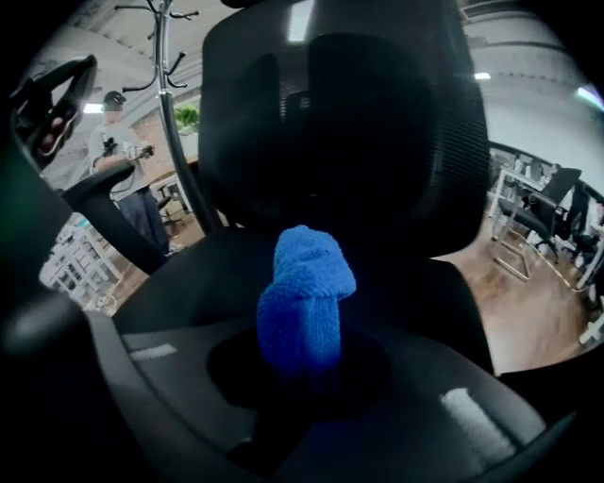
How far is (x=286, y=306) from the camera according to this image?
0.065m

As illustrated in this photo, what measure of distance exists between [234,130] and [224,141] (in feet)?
0.097

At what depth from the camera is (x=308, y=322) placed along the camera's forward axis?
6.3 cm

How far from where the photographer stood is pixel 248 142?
0.561ft

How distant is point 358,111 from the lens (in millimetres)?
107

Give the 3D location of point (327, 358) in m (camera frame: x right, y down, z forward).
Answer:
(0.013, 0.062, 0.061)

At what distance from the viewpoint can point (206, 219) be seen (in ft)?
1.627

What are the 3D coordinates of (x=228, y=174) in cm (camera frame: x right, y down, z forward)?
(-12.8, -11.2, 21.9)

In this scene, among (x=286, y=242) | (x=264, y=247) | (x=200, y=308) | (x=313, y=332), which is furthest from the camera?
(x=264, y=247)

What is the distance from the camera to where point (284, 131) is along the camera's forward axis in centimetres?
14.7

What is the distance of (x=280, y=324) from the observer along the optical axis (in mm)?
65

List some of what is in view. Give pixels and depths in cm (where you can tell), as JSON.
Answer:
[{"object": "seat", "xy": [222, 268]}, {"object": "cloth", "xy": [305, 301], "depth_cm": 6.4}]

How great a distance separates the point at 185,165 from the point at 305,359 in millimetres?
598

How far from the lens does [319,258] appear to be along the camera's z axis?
0.079m

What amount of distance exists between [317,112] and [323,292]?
0.558ft

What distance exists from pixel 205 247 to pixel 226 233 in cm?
4.8

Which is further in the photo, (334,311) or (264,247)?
(264,247)

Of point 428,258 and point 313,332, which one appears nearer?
point 313,332
